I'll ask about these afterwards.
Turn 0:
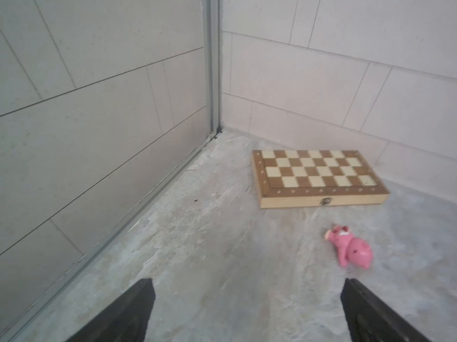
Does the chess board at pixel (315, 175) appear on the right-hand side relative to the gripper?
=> Yes
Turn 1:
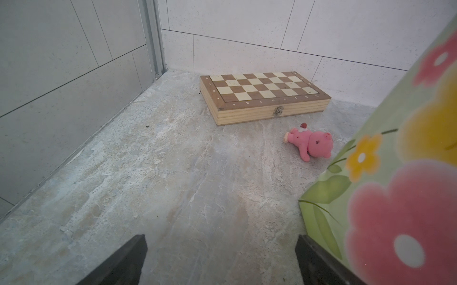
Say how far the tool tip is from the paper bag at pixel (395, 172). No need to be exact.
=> Around 4 in
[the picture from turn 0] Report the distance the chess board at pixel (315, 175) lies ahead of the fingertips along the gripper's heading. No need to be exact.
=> Around 11 in
